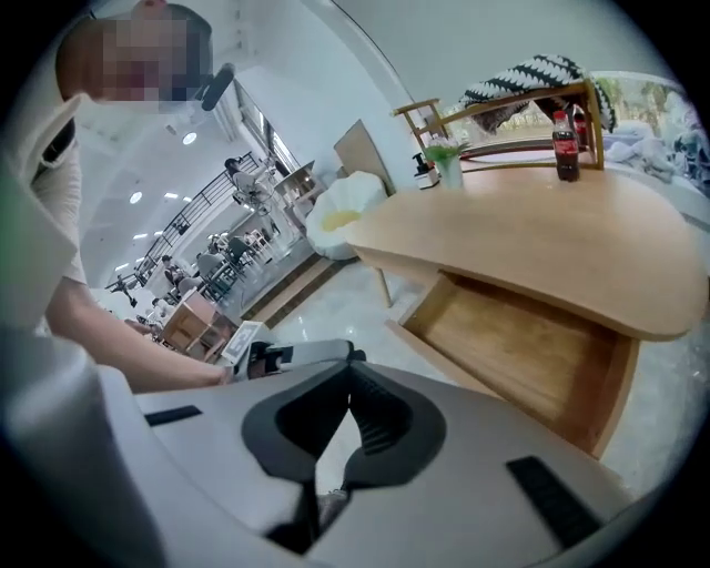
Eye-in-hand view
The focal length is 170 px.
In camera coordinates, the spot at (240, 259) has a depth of 405 cm.
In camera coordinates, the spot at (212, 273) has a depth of 239 cm.
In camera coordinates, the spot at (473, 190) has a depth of 38 cm.
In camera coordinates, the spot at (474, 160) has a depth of 65 cm.
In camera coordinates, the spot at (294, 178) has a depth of 181 cm.
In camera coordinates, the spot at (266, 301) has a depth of 167 cm.
